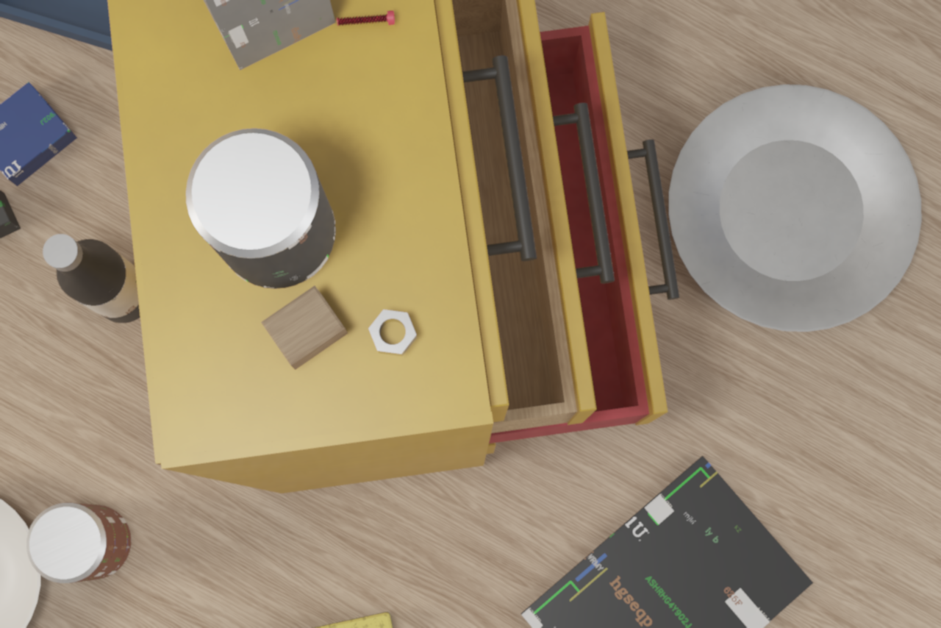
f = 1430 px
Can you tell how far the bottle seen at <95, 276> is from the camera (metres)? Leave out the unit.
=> 1.3
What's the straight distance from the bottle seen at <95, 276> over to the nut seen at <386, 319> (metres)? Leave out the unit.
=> 0.5
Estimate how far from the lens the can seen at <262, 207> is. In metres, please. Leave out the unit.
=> 0.8
